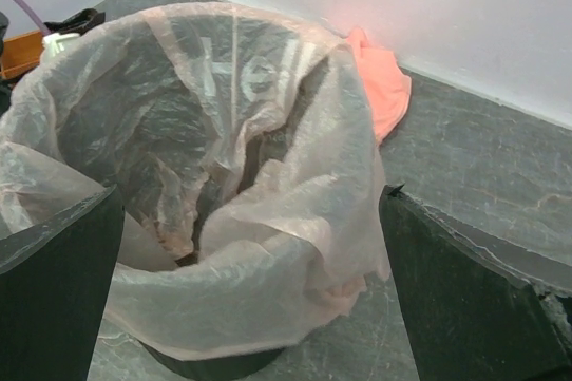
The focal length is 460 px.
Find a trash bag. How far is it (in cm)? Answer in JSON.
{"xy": [196, 106], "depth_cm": 37.5}
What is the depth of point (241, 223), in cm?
26.1
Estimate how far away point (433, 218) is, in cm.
11.0
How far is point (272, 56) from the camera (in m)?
0.35
